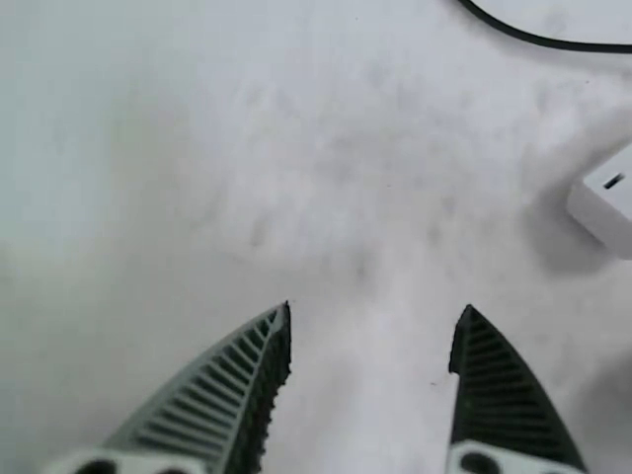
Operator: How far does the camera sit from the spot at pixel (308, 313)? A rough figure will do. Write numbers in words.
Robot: Six inches
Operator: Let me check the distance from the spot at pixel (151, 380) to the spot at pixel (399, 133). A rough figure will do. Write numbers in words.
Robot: Five inches
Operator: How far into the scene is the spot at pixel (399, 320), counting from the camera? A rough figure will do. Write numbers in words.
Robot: Six inches
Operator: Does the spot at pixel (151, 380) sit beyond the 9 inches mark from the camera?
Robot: No
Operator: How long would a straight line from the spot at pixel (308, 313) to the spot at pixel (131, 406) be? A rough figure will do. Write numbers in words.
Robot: Three inches
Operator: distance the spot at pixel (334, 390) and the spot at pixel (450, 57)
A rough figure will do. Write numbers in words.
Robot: Five inches
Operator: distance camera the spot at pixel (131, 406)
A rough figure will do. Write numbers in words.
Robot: Six inches
